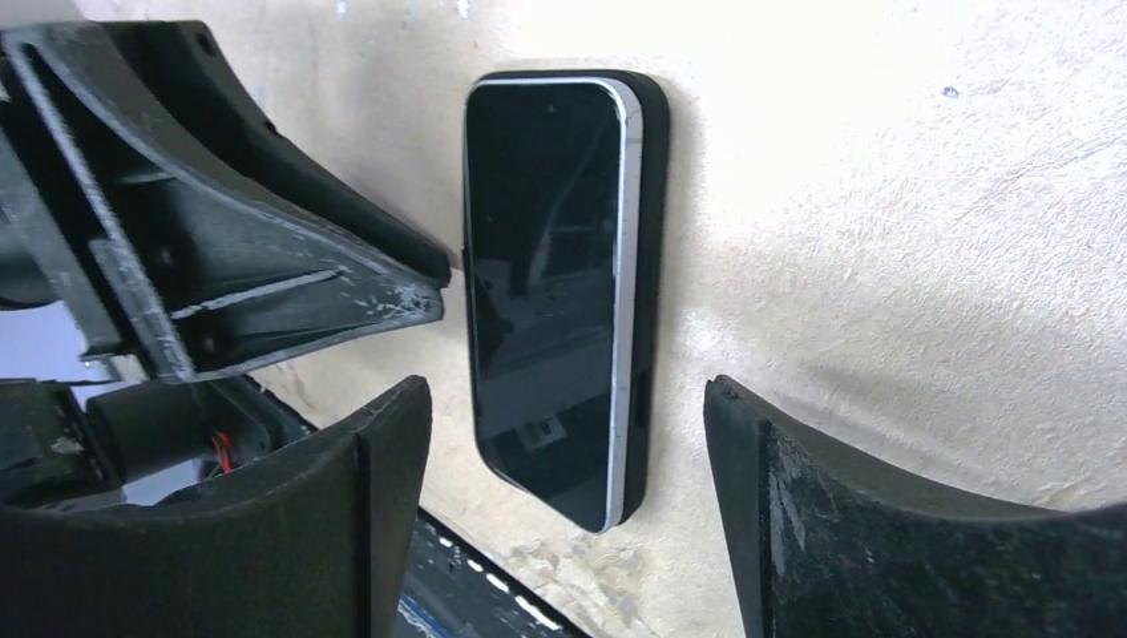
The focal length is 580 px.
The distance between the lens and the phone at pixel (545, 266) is 18.6 cm.
